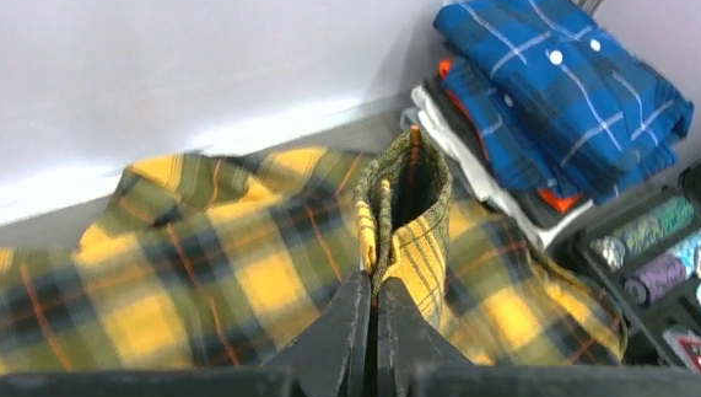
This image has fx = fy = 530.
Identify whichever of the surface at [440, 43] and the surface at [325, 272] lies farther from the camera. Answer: surface at [440, 43]
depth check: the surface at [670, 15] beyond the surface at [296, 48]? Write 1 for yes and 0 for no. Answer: 1
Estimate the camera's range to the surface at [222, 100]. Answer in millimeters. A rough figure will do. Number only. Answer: 573
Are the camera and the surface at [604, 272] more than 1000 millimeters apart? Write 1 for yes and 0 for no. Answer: 0
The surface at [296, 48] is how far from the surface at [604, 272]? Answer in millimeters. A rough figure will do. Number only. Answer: 414
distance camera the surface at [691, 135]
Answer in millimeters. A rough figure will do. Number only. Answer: 720
